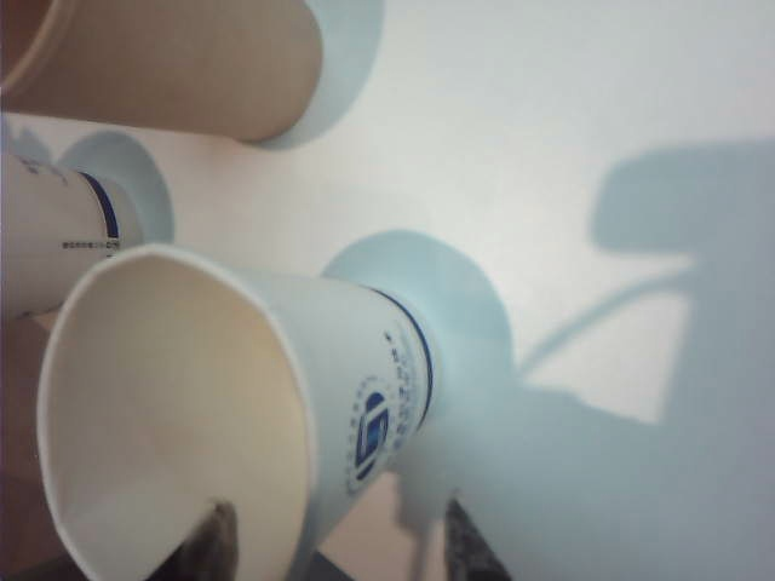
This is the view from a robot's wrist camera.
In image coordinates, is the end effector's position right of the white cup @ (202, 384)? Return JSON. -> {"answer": true}
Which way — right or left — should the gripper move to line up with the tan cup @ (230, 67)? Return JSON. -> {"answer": "left"}
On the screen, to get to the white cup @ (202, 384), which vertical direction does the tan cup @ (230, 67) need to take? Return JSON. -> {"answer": "down"}
